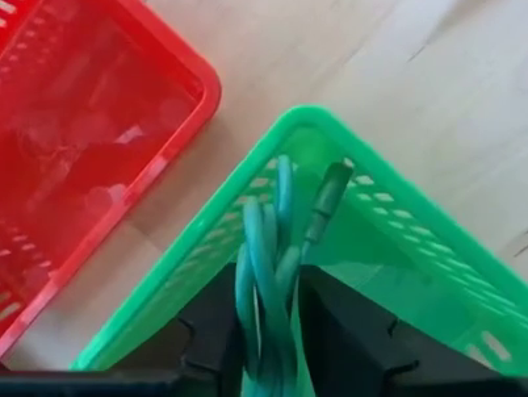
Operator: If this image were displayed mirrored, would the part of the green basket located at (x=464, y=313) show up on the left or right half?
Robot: left
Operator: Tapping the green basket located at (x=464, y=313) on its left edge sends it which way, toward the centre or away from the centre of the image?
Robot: away from the centre
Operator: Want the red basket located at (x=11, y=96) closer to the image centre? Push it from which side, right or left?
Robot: left
